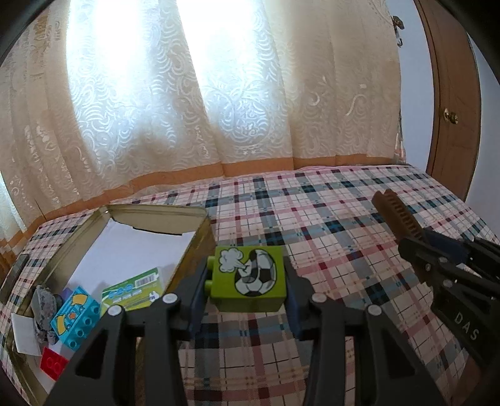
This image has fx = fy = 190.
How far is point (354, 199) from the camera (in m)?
0.280
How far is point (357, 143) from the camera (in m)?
0.361
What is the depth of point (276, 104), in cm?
30.1
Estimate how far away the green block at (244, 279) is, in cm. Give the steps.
Real size ≈ 3.8 cm
Opposite edges: (211, 279), (285, 279)
Apparent size = 285 - 211 = 74 px
Depth = focal length × real size / apparent size = 190 × 3.8 / 74 = 9.8 cm
